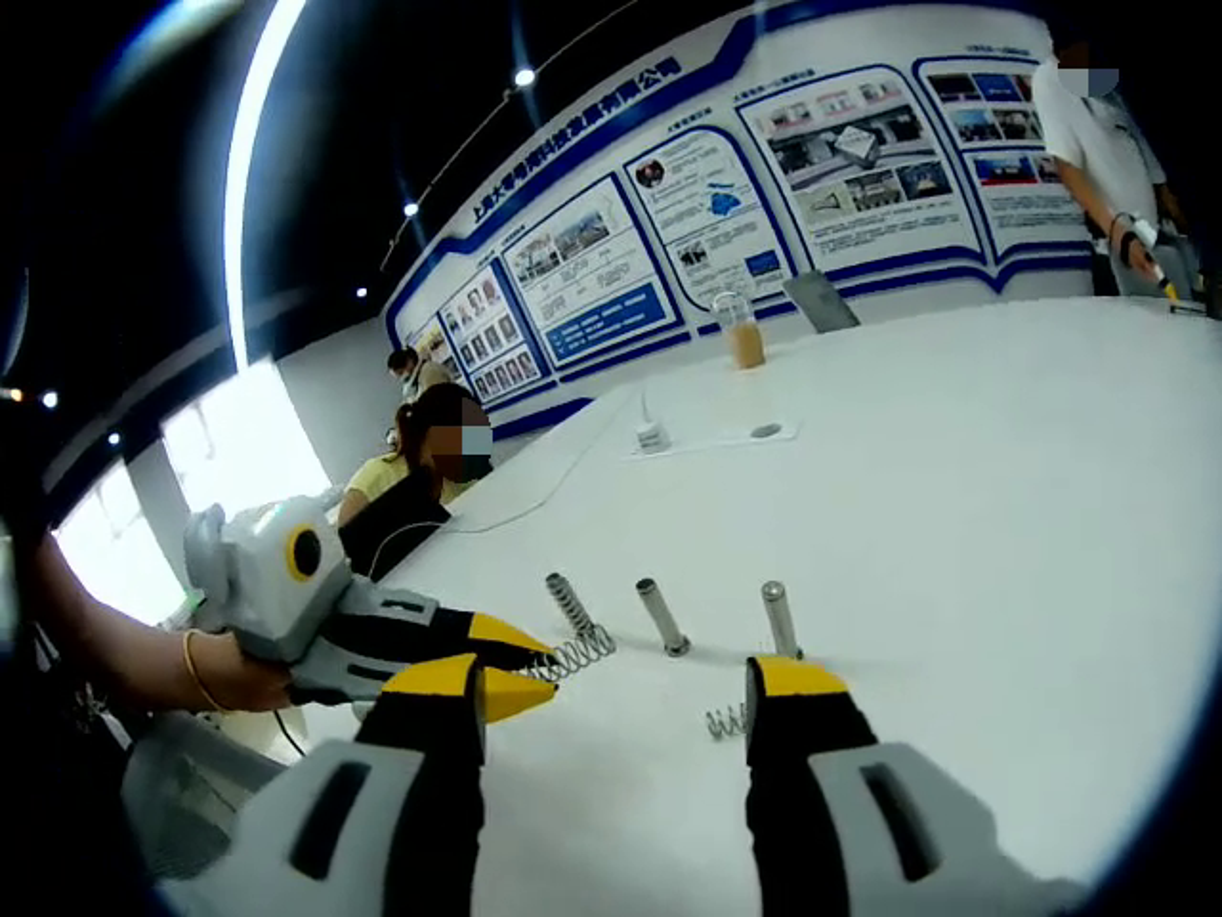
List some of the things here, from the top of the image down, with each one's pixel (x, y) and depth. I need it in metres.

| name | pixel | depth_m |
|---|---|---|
| plastic cup with drink | [732, 310] | 0.796 |
| metal cylindrical pin | [774, 595] | 0.171 |
| metal cylindrical pin | [674, 642] | 0.234 |

